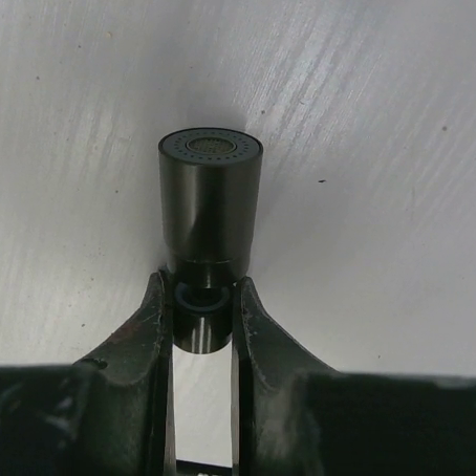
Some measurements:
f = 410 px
**Give me the depth of the cylinder at x=210, y=166.**
10.0 cm.

**Need the cylinder at x=210, y=166's length.**
4.6 cm.

**teleop here, will the cylinder at x=210, y=166 fit between the pads at 1 cm open? Answer yes or no.**
No.

